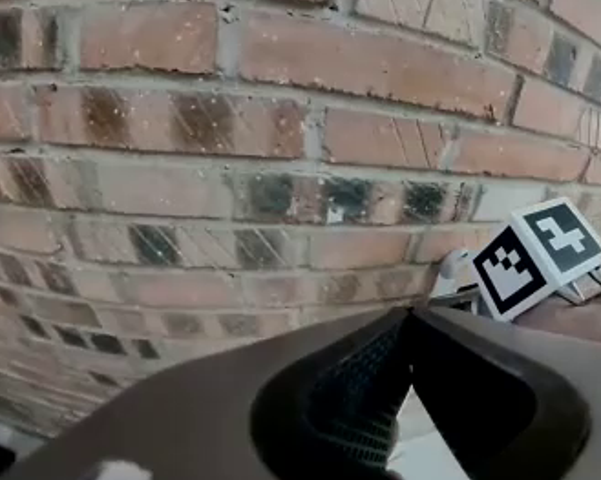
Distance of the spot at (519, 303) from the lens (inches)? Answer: approx. 6.2 in
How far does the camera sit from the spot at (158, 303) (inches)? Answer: approx. 12.7 in
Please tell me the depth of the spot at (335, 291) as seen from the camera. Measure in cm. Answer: approx. 32.5 cm
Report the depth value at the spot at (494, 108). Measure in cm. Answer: approx. 18.8 cm
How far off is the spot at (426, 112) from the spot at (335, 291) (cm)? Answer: approx. 22.0 cm
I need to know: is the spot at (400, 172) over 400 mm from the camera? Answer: no
